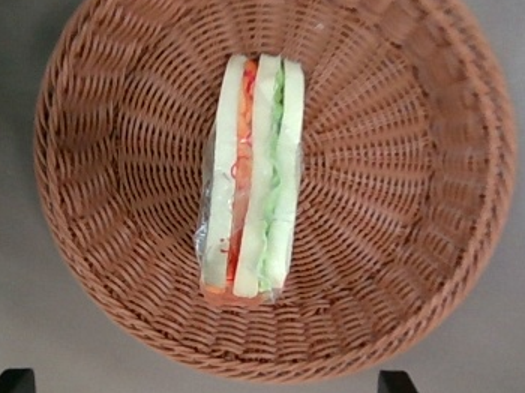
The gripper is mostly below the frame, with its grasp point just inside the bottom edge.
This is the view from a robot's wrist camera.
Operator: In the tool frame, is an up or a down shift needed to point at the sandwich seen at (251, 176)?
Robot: up
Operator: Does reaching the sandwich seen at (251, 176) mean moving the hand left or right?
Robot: right
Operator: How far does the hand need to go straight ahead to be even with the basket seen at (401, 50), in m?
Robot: 0.224 m
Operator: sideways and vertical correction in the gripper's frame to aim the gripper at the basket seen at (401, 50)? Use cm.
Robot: right 10.6 cm; up 10.7 cm
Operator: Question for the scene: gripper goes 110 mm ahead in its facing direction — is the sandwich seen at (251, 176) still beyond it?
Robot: yes
